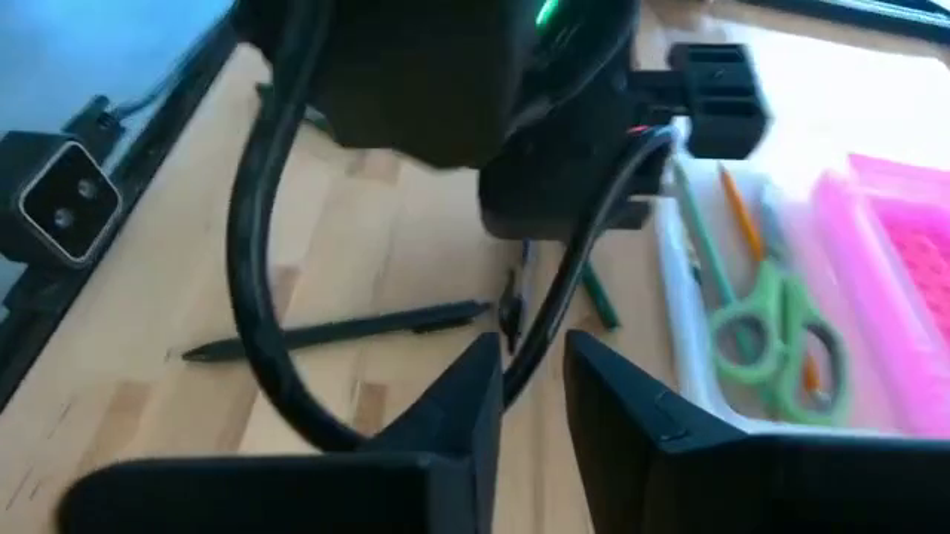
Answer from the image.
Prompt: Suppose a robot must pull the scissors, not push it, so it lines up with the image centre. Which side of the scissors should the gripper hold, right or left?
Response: left

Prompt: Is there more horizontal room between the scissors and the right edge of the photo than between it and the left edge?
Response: no

